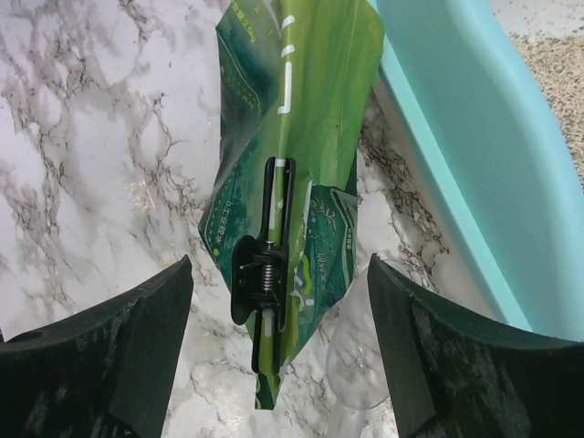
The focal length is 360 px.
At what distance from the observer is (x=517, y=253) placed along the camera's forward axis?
0.222 metres

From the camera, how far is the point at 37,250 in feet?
1.109

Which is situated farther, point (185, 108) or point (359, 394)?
point (185, 108)

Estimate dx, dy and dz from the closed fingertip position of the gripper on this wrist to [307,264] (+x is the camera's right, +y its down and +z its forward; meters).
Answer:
(0.014, 0.006, 0.067)

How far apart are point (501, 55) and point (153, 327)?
0.697 ft

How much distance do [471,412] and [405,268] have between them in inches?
10.93

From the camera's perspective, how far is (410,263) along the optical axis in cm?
33.6

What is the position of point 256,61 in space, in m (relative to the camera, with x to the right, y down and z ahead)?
(-0.022, -0.092, 0.207)

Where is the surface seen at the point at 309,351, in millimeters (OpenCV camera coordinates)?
(14, 119, 325)

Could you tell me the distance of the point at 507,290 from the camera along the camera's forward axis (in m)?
0.238

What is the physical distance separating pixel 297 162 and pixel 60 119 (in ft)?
1.024

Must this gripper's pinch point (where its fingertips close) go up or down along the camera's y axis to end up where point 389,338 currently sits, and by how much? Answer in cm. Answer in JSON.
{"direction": "down", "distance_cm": 1.9}

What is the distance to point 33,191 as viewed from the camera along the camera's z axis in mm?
346

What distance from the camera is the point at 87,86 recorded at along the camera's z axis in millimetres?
360

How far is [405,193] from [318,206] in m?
0.146

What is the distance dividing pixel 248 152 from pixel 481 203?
154 millimetres

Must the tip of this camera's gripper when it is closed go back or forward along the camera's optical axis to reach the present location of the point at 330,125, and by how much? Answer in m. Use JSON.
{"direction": "forward", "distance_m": 0.068}

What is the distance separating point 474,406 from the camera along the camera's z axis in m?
0.065

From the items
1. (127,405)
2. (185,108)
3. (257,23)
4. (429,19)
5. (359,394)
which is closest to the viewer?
(127,405)

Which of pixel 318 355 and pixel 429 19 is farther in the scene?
pixel 318 355

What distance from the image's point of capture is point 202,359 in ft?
1.065

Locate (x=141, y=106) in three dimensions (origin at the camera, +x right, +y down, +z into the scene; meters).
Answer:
(-0.153, -0.115, 0.357)

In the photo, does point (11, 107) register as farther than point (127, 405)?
Yes

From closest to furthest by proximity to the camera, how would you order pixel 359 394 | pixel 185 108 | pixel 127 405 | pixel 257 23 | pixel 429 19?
1. pixel 127 405
2. pixel 257 23
3. pixel 429 19
4. pixel 359 394
5. pixel 185 108

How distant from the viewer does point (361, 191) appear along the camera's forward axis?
0.346 m

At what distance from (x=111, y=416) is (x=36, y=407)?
0.027 meters

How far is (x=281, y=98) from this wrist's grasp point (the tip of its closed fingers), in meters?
0.073
